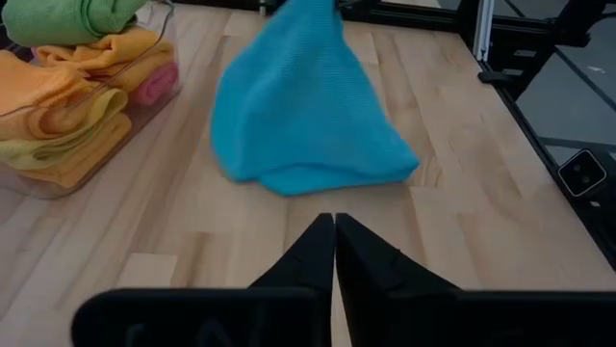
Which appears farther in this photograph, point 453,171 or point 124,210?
point 453,171

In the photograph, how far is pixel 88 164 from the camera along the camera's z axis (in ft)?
1.021

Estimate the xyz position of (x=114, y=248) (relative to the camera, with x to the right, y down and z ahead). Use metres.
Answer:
(-0.172, 0.063, 0.270)

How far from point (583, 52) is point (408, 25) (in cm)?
305.9

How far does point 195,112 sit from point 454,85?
1.344 ft

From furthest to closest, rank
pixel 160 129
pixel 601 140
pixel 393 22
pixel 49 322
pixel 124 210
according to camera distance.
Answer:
pixel 601 140 > pixel 393 22 > pixel 160 129 > pixel 124 210 > pixel 49 322

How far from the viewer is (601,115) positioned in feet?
6.803

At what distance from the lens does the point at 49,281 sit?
0.808 feet

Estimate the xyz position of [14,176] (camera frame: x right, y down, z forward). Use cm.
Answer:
(-26.9, 0.1, 28.0)

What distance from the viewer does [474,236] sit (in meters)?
0.319

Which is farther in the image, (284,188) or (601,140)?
(601,140)

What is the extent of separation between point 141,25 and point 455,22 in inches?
23.17

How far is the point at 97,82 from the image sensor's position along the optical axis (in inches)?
12.53

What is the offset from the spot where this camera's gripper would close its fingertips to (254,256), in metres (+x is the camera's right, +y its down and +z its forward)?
(-0.060, 0.053, 0.169)

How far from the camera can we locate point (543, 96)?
2146 millimetres

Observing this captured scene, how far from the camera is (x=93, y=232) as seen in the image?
0.277m

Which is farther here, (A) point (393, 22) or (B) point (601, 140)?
(B) point (601, 140)

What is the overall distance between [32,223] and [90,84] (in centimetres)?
13.9

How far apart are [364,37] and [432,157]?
12.61 inches

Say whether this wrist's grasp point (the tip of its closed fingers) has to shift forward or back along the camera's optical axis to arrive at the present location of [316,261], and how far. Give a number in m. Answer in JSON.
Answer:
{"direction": "back", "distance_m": 0.040}

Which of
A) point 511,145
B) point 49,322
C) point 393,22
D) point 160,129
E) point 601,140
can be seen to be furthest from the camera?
point 601,140

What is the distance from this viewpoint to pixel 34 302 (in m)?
0.236

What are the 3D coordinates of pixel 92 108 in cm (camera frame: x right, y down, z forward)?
(-21.2, -6.6, 30.1)

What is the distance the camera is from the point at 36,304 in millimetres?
235

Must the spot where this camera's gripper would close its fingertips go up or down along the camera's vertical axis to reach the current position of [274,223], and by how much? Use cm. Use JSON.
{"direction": "down", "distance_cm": 2.7}

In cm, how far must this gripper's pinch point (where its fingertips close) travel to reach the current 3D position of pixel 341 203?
22.1

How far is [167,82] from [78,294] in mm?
262
